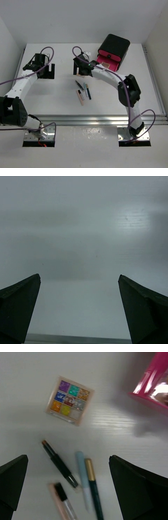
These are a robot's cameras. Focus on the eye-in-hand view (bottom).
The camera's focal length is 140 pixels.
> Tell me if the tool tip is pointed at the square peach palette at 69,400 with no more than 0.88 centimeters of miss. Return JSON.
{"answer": false}
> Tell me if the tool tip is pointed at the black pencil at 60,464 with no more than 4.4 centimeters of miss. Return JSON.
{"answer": false}
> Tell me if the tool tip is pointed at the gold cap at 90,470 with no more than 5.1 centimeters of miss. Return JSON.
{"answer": false}
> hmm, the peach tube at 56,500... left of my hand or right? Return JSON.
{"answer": "left"}
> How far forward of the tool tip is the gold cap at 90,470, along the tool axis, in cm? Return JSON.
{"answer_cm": 4.1}
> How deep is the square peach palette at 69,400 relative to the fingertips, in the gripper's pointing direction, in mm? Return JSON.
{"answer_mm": 137}
